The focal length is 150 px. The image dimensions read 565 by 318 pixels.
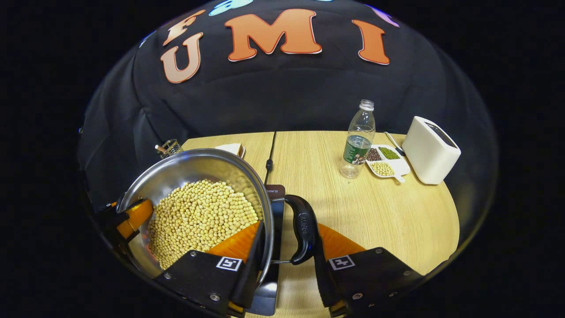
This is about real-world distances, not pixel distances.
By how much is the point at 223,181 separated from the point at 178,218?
103mm

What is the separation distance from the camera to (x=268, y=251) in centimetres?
9.8

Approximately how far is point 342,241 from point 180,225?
8.40 inches

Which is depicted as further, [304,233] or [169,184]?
[169,184]

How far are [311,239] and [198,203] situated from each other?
0.18m

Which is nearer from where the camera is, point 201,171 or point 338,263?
point 338,263

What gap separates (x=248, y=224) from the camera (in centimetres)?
16.4

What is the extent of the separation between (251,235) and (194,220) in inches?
4.79

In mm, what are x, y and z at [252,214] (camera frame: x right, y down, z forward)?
(-34, 59, 173)

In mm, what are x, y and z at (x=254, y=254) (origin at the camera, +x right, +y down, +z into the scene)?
(-17, 63, 83)

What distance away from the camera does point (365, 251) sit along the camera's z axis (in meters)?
0.07

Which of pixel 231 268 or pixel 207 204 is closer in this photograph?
pixel 231 268

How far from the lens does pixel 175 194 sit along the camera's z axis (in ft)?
0.67

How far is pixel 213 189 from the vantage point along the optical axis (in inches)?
8.30

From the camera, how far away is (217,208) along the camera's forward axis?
188mm

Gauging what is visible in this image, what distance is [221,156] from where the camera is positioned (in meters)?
0.18

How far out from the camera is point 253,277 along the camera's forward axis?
2.71 inches
